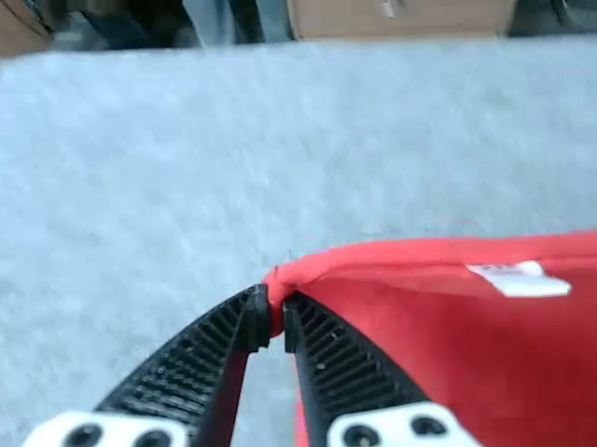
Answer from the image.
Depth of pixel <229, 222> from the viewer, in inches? 11.8 in, roughly.
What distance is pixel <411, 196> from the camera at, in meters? Depth: 0.281 m.
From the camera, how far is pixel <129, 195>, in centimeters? Maybe 32.7 cm.
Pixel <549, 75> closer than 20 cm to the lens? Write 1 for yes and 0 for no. 0
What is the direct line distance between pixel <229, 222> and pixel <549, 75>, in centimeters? Roughly 24.8 cm.
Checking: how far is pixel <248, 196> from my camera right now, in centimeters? It's about 30.6 cm away.
